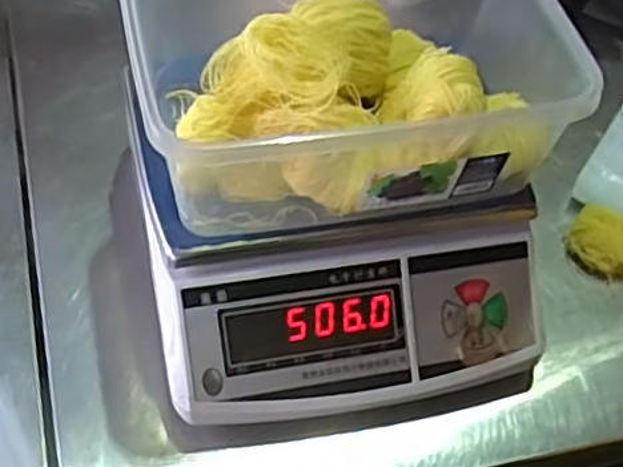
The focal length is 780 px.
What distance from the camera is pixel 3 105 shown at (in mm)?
732

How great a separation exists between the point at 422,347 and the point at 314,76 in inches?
8.02

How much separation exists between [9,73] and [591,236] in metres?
0.555

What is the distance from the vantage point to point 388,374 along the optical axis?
21.52 inches

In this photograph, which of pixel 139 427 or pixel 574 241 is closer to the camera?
pixel 139 427

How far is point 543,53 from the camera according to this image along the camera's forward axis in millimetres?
540

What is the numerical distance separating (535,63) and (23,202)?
0.419 meters

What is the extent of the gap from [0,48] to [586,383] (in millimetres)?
628

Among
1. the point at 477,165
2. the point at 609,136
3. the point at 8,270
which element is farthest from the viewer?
the point at 609,136

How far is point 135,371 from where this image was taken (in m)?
0.568

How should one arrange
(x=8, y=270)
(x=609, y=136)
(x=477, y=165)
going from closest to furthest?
(x=477, y=165) → (x=8, y=270) → (x=609, y=136)

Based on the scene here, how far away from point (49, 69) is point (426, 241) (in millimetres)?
438

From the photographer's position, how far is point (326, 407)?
543 mm

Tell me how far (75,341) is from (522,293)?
1.094 feet

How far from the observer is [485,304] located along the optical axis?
562mm

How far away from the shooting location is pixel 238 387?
0.522m

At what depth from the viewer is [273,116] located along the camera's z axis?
0.479 m

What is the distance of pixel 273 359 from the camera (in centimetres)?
52.8

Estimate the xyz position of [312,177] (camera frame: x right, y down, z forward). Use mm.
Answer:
(0, -33, 500)

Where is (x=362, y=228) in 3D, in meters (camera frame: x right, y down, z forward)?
(0.034, -0.002, 0.533)

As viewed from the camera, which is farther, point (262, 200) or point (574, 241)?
point (574, 241)

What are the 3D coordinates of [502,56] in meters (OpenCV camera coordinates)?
(0.136, -0.124, 0.590)

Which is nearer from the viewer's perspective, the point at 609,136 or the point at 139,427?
the point at 139,427
